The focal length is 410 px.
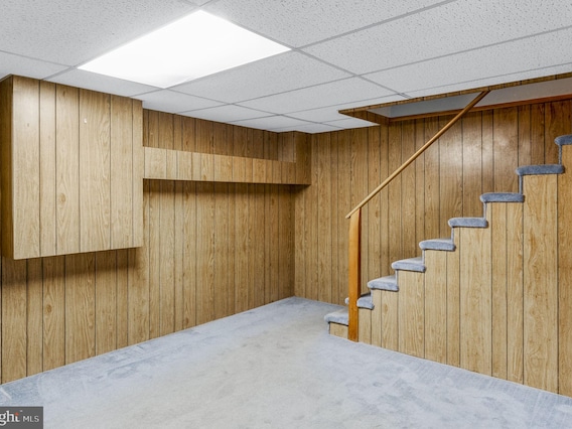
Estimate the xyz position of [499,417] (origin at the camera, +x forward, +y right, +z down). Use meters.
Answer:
(2.47, 1.32, 1.25)

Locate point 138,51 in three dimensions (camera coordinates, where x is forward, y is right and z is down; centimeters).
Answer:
(234, -84, -93)

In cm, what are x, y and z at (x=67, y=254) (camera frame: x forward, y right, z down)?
(315, -166, 30)

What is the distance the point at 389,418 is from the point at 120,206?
252 centimetres

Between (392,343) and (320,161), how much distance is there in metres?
2.49

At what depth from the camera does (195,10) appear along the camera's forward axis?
1.78m

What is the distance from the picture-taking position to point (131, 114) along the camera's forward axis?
11.1ft

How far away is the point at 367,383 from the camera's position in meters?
2.94

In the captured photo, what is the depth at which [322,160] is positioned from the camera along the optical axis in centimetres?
518

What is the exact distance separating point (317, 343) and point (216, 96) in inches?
92.5

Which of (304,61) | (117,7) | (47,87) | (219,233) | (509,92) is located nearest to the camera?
(117,7)

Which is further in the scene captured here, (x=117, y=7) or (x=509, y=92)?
(x=509, y=92)

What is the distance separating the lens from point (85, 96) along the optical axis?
310 cm

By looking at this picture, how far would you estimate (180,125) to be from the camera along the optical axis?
4086mm

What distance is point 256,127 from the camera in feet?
15.8

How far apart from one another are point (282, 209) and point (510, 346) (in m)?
3.09

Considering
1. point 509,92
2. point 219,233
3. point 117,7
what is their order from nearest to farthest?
point 117,7 < point 509,92 < point 219,233

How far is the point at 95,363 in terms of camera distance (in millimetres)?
3327

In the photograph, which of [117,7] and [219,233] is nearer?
[117,7]

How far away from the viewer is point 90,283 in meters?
3.44

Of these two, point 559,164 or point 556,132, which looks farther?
point 556,132

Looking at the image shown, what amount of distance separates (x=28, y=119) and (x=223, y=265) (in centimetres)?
239

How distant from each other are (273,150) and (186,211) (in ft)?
4.99
